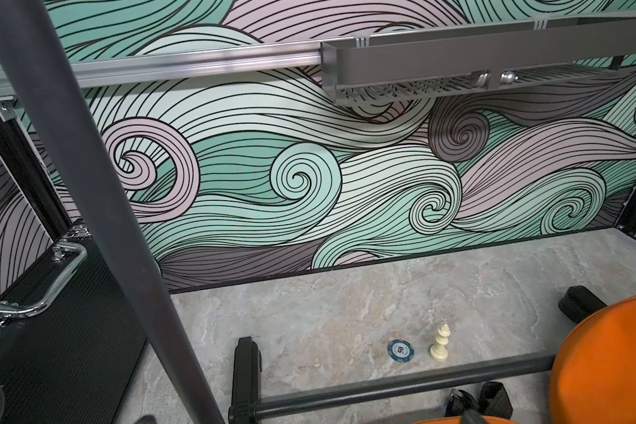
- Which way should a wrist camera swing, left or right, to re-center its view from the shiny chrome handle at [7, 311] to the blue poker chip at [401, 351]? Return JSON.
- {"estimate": "right"}
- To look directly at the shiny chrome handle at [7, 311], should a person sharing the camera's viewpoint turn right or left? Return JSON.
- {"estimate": "left"}
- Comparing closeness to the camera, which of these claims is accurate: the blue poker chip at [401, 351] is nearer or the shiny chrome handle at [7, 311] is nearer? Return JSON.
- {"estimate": "the shiny chrome handle is nearer"}
